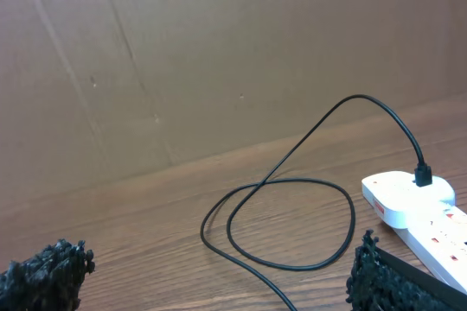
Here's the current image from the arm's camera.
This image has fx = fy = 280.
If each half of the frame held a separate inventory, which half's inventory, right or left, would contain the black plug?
right
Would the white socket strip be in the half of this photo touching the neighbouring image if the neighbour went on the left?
no
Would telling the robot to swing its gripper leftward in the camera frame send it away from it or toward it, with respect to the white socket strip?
away from it
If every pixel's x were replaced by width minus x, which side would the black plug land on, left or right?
left
